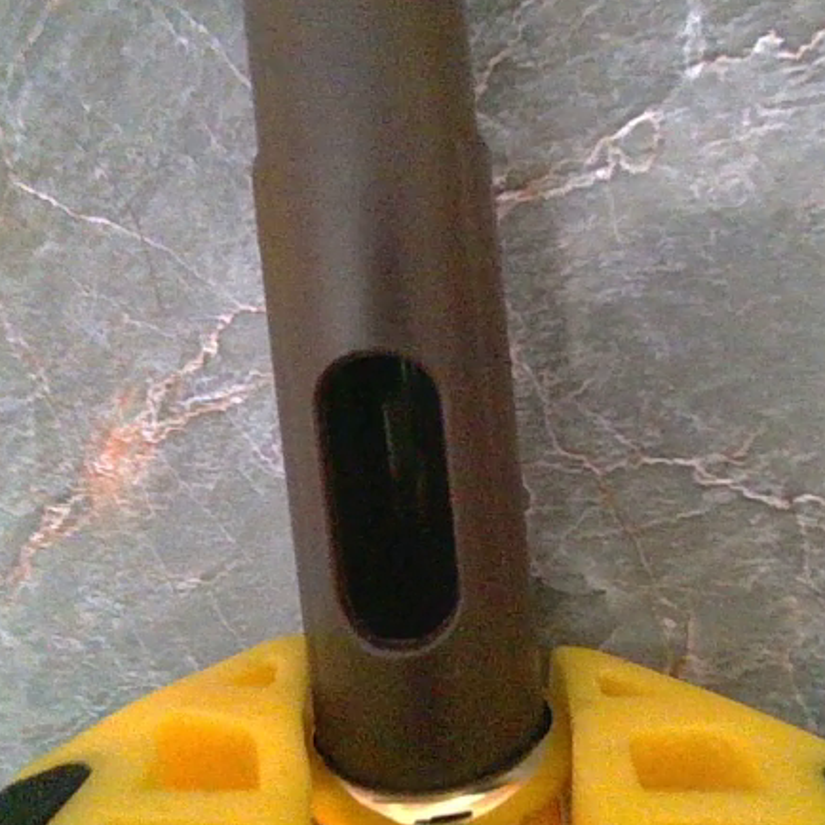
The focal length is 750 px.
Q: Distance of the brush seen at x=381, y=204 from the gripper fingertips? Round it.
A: It measures 6cm.
